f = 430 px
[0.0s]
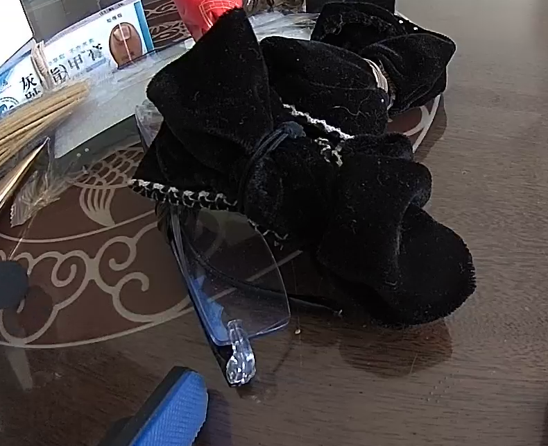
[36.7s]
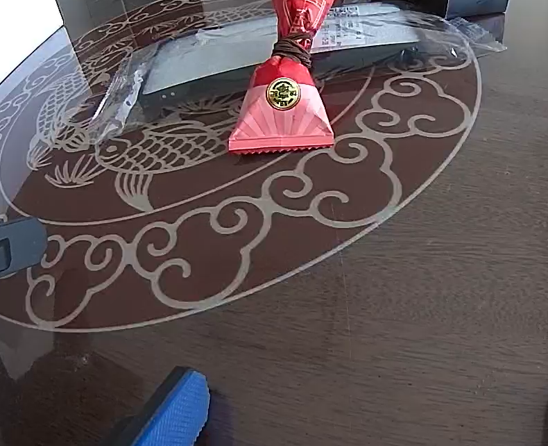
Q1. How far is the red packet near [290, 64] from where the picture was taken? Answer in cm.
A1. The red packet near [290, 64] is at a depth of 18.3 centimeters.

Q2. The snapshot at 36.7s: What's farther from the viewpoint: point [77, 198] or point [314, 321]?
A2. Measured from the camera, the farther of point [77, 198] and point [314, 321] is point [77, 198].

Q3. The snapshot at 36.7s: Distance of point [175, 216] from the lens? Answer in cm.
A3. The distance from the camera to point [175, 216] comes out to 17.4 centimeters.

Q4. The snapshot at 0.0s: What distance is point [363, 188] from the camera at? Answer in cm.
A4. Point [363, 188] is at a depth of 10.2 centimeters.

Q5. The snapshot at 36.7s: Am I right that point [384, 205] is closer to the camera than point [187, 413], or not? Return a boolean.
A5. false

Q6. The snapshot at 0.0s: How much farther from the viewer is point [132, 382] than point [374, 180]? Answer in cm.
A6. The additional distance from the camera to point [132, 382], beyond point [374, 180], is 2.3 centimeters.

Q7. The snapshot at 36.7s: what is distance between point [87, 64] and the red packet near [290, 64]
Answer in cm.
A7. The distance separating point [87, 64] and the red packet near [290, 64] is roughly 21.7 centimeters.

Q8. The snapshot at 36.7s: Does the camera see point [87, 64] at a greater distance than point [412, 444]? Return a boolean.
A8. true

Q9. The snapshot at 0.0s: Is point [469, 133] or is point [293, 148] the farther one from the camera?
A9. In terms of distance to the camera, between point [469, 133] and point [293, 148] the larger belongs to point [469, 133].

